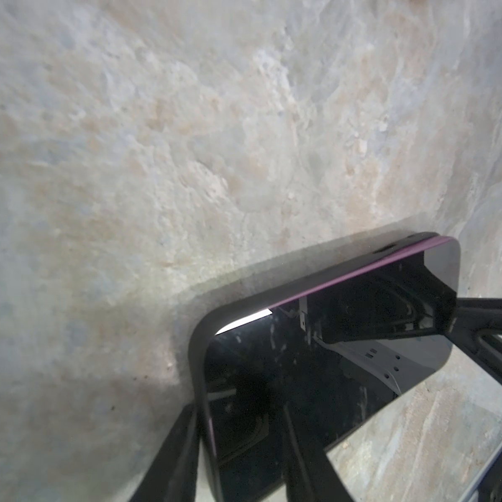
### How far are the gripper fingertips from the black phone case at <198, 348>? [inches] A rough figure will do.
1 inch.

